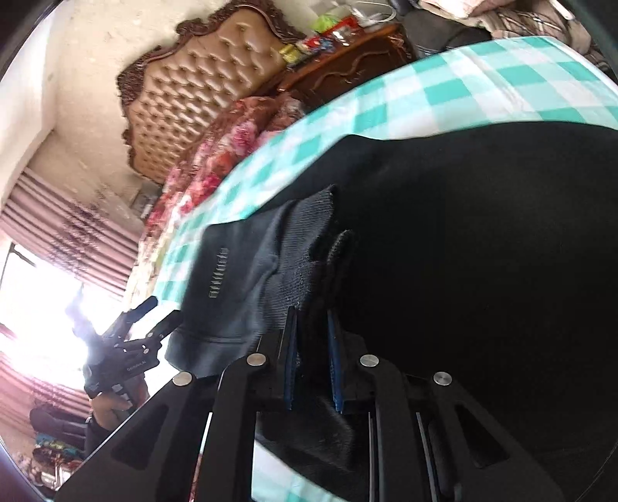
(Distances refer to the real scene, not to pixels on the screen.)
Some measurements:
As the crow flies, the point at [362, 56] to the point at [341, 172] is 32.1 inches.
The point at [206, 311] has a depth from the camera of 10.3 inches.
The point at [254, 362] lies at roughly 2.9 inches from the camera.
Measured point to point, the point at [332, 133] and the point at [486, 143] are 9.4 inches apart.
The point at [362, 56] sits 25.5 inches from the camera.
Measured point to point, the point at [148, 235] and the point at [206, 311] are 57.4 inches apart.
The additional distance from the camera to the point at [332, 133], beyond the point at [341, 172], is 4.4 inches.
